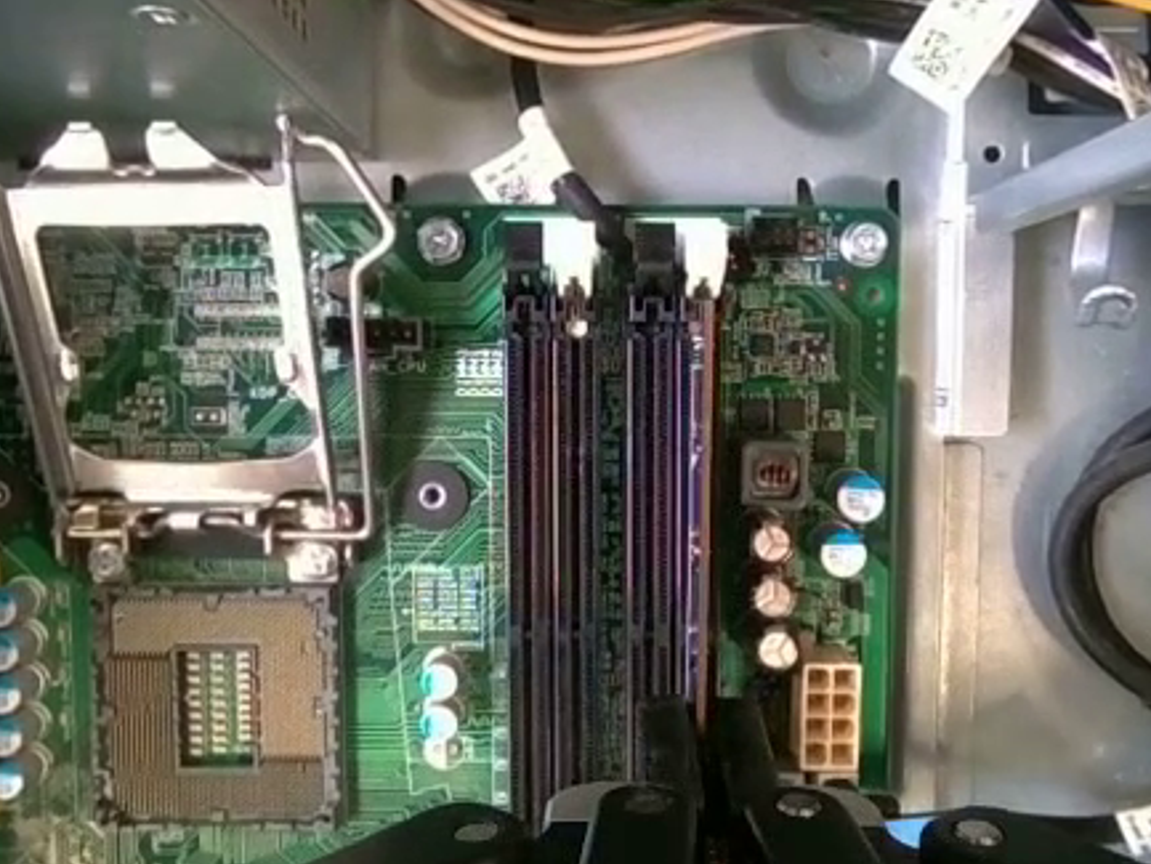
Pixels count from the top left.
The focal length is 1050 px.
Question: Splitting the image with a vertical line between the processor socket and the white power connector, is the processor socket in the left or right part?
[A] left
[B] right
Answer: [A] left

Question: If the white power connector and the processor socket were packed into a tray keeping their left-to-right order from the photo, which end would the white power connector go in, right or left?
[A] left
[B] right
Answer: [B] right

